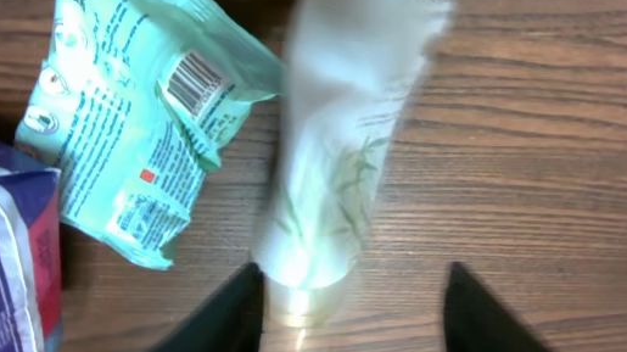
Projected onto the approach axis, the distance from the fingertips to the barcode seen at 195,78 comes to 5.4 centimetres.
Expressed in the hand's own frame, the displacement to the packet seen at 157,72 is 6.2 centimetres left, 3.7 centimetres up and 5.6 centimetres forward.
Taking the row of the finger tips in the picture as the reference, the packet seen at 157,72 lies above it.
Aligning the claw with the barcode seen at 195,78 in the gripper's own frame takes 4.9 centimetres left and 3.5 centimetres up.
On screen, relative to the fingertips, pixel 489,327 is lower.
